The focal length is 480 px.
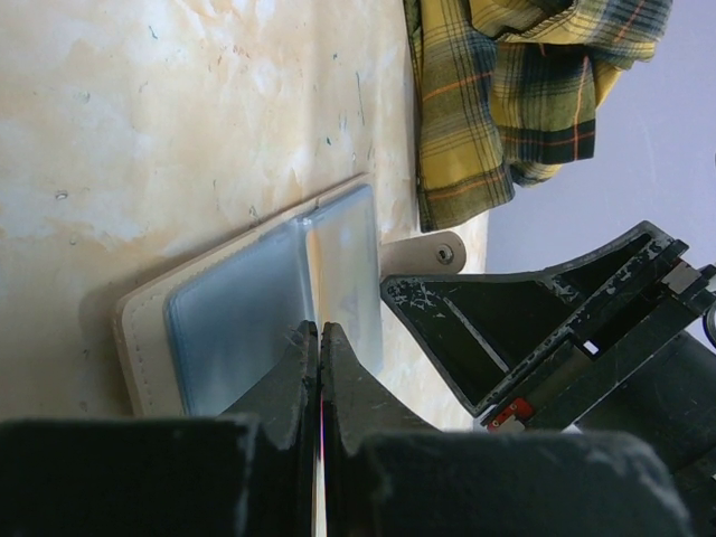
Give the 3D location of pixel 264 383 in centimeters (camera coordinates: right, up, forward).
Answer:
(-1.8, -2.2, 9.3)

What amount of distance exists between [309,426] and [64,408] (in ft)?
0.21

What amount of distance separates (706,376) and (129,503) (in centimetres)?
20.7

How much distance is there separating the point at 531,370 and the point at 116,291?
6.12 inches

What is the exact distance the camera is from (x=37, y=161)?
3.57 inches

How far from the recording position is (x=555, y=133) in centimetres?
33.4

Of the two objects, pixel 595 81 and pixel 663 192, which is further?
pixel 663 192

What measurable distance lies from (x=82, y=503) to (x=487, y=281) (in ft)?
0.66

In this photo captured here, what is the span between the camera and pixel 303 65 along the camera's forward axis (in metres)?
0.18

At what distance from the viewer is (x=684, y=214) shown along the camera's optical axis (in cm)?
54.3

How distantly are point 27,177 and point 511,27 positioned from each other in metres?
0.25

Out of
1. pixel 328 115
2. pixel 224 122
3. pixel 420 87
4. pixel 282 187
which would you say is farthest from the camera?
pixel 420 87

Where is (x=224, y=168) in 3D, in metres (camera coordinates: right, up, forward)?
(-0.040, 0.030, 0.142)

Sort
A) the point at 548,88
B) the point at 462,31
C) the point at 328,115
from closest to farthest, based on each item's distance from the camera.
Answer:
the point at 328,115
the point at 462,31
the point at 548,88

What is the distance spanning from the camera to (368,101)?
235mm

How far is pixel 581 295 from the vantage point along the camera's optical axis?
19.4 centimetres

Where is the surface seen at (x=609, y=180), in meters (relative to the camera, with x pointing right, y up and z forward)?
(0.284, 0.100, 0.569)

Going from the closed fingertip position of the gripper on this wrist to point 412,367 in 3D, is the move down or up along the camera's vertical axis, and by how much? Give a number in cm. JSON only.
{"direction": "down", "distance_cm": 4.9}

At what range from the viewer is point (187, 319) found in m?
0.12

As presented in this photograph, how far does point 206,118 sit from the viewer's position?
0.439ft

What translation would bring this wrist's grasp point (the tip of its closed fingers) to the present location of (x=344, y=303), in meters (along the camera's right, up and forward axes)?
(0.006, 0.005, 0.053)

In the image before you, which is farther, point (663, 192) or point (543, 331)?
point (663, 192)

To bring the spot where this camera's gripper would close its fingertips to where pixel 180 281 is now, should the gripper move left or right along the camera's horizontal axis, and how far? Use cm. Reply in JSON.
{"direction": "left", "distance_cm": 3.4}

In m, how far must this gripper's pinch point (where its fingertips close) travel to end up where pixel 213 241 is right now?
0.04

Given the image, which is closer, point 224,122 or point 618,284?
point 224,122

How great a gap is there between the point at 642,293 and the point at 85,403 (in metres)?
0.18

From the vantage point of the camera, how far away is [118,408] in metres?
0.11
